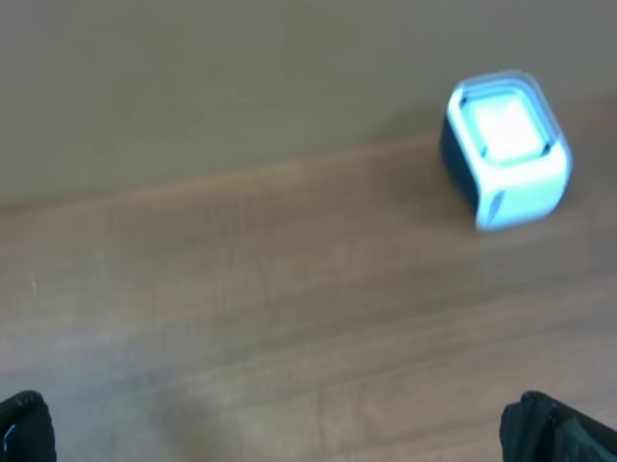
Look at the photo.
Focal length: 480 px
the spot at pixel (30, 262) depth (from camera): 49 centimeters
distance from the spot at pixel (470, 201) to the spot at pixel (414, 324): 14 centimeters
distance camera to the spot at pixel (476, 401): 38 centimeters
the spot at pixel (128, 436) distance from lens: 37 centimeters
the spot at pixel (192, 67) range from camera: 46 centimeters
